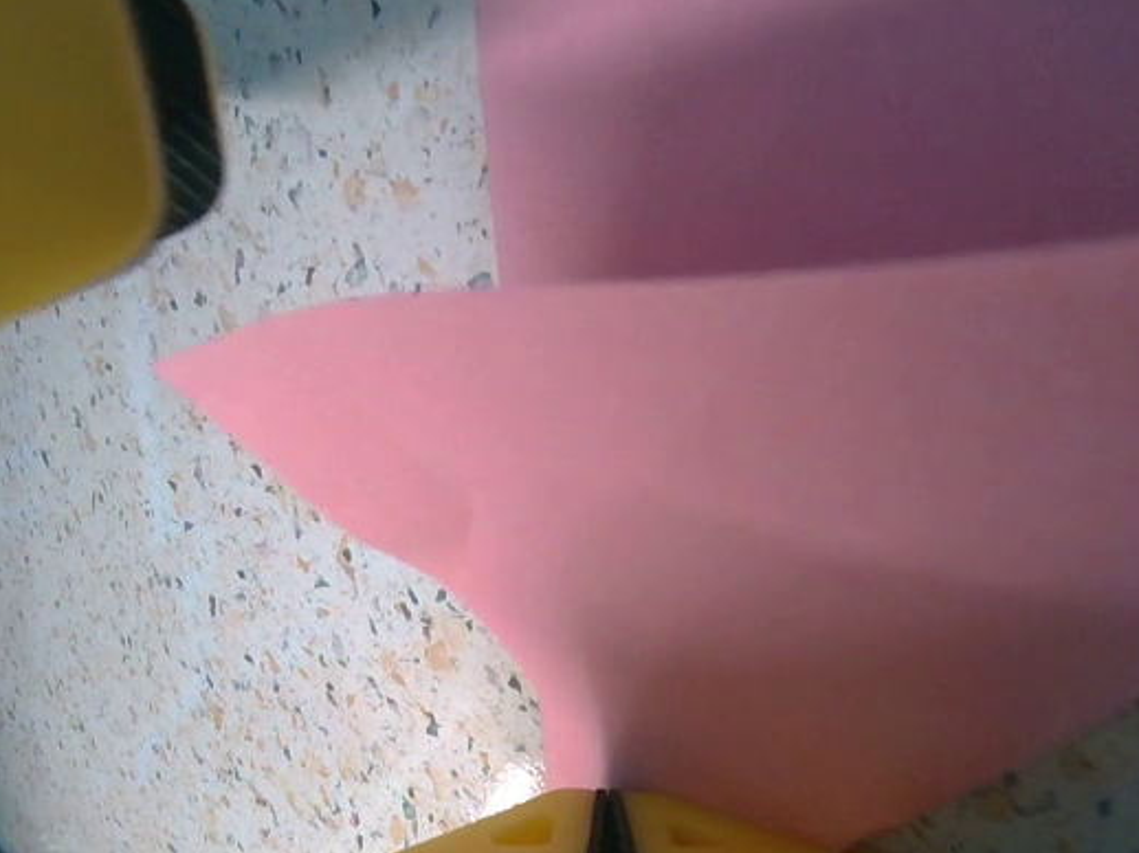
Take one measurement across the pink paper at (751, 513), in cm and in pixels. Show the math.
Physical size ≈ 4.9 cm
Opposite edges: (729, 280), (781, 827)
Apparent size = √((781 − 729)² + (827 − 280)²) = 549 px
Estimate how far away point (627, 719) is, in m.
0.087
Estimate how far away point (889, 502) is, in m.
0.064
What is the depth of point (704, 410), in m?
0.072
